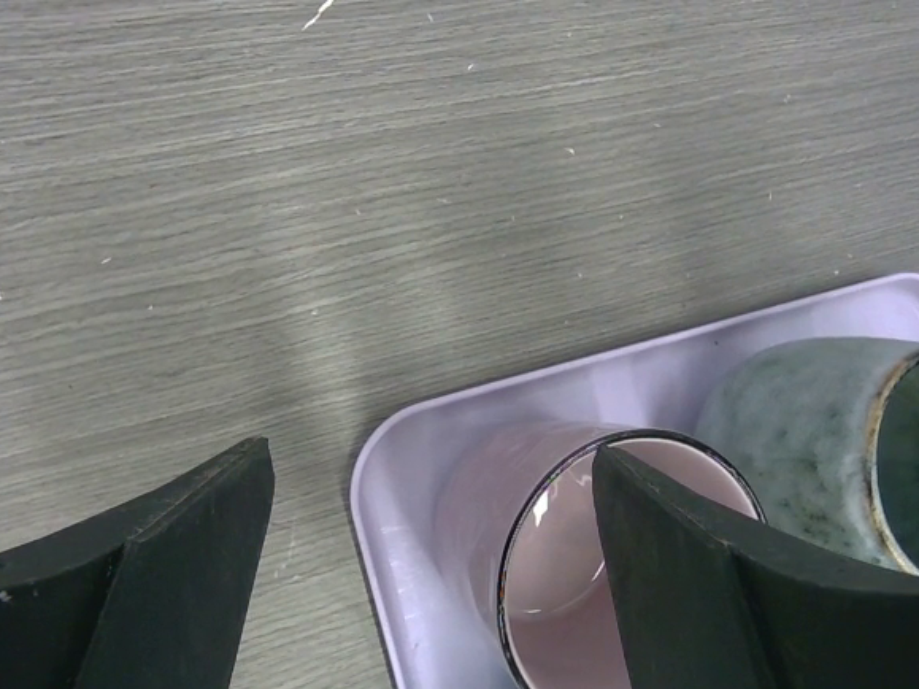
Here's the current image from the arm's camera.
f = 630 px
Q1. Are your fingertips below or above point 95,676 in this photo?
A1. above

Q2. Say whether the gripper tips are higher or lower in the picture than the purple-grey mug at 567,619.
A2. higher

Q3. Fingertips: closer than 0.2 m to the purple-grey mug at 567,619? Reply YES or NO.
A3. YES

